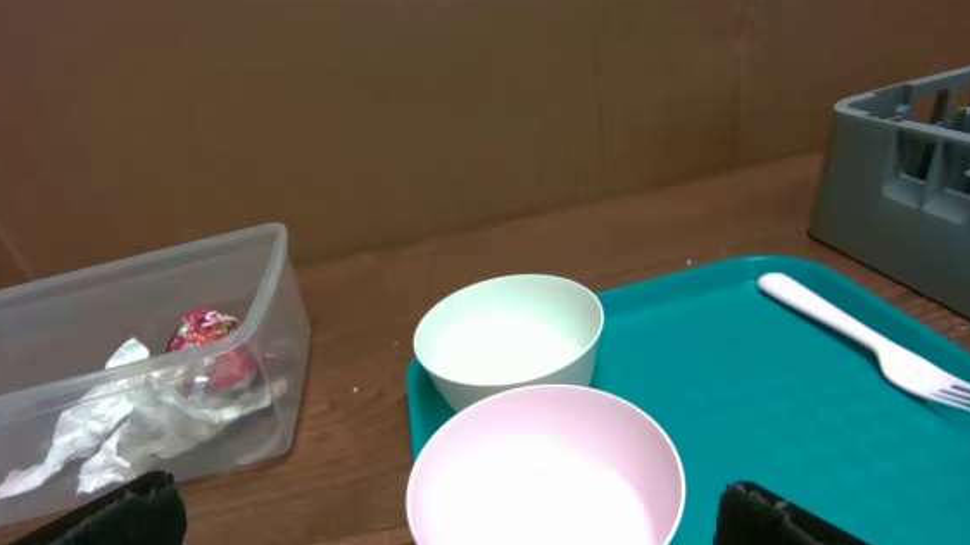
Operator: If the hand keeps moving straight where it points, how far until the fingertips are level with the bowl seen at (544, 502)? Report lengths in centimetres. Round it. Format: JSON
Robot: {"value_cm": 13}
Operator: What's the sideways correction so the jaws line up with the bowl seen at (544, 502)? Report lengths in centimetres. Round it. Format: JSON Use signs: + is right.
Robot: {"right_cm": 5}
